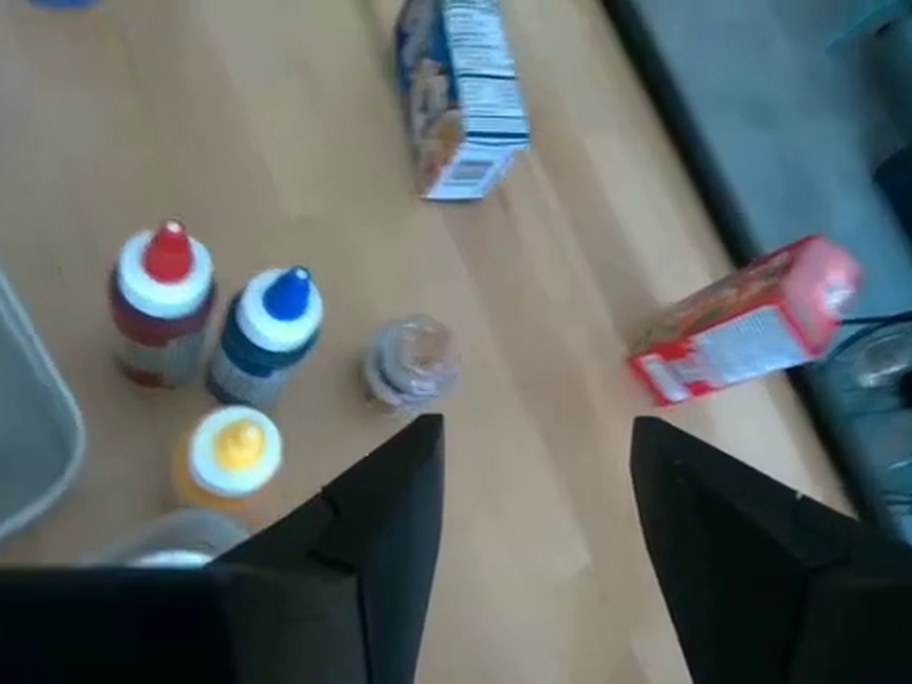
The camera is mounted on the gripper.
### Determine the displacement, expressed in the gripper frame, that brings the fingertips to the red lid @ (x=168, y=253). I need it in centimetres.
left 11, up 1 and forward 9

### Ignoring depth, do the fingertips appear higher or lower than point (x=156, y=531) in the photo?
higher

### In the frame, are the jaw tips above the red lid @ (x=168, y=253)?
no

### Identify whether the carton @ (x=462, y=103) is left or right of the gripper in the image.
left

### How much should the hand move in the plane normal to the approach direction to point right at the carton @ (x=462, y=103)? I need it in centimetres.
left 2 and up 6

